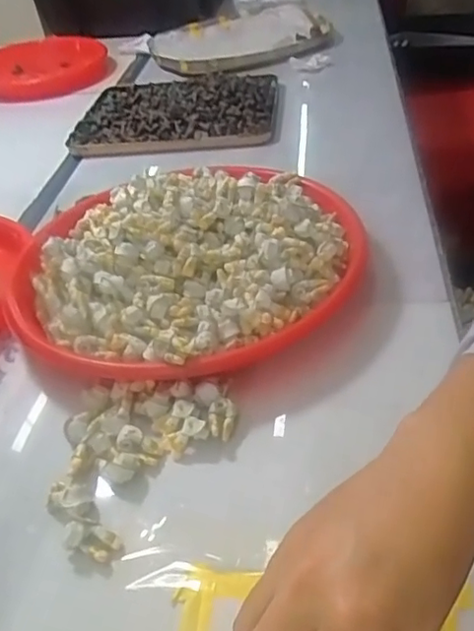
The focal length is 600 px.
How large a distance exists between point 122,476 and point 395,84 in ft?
2.269

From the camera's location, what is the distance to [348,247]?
19.71 inches

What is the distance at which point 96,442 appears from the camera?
38.5 cm

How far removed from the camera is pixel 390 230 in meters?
0.550

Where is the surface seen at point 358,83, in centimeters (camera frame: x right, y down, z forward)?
(17.8, -33.8, 87.3)

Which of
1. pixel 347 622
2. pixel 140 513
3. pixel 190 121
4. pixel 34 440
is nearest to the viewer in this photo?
pixel 347 622

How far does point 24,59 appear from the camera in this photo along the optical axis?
1.071 meters

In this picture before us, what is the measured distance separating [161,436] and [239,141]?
447 millimetres

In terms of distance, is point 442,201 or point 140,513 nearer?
point 140,513

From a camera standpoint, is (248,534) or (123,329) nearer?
(248,534)

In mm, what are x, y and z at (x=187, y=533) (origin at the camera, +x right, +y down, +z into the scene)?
(-28, 125, 341)

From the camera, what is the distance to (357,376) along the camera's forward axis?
1.348 ft

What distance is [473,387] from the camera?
10.92 inches

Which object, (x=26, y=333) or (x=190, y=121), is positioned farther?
(x=190, y=121)

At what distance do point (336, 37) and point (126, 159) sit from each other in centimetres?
52.5

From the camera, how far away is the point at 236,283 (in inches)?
18.20

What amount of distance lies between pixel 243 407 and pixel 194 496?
66mm

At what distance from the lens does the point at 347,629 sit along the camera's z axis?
0.202 meters

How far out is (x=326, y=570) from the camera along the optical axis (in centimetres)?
21.6

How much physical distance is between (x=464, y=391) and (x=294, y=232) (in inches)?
9.34

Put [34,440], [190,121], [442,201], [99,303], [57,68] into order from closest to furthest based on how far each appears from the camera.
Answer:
[34,440]
[99,303]
[190,121]
[57,68]
[442,201]

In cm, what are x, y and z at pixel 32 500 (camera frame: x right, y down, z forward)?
(-12.6, 11.5, 37.5)

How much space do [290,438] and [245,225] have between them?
198mm
